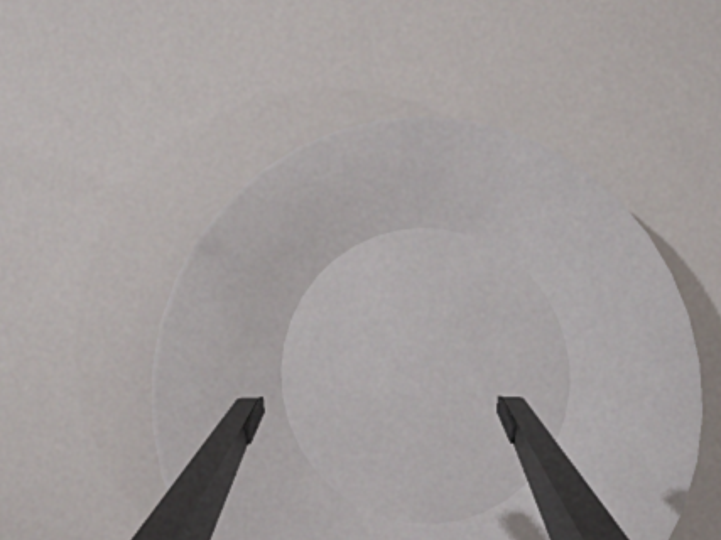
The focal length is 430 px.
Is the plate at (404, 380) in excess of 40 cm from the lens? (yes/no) No.
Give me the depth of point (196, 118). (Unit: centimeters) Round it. 24 cm or so.
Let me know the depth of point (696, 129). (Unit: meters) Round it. About 0.23 m.
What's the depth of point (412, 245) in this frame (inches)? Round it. Somewhere near 9 in.
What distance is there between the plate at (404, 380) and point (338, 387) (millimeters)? I get 32 mm.
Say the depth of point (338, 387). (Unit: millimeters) Close to 208 mm.
